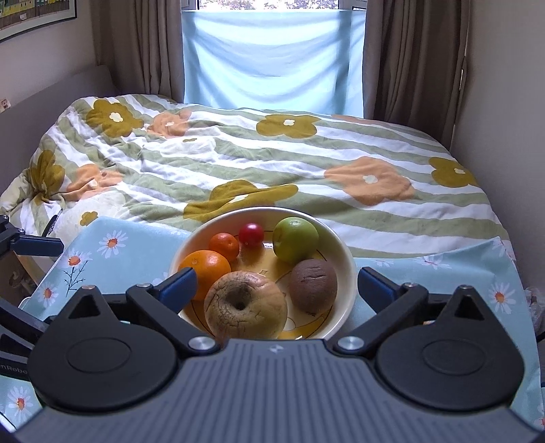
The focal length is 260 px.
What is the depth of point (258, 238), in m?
0.307
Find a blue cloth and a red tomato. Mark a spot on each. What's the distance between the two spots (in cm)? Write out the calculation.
Blue cloth: pixel (279, 60), depth ~ 130.1 cm
Red tomato: pixel (250, 234), depth ~ 30.6 cm
Gap in the image plane ~ 89.6 cm
Depth gap = 130.1 - 30.6 = 99.5 cm
Straight-line distance = sqrt(gap in the image plane**2 + depth gap**2) = sqrt(89.6**2 + 99.5**2) = 133.9 cm
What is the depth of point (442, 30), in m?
0.835
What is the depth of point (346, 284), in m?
0.248
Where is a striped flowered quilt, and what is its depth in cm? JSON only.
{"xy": [144, 159], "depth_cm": 89.7}
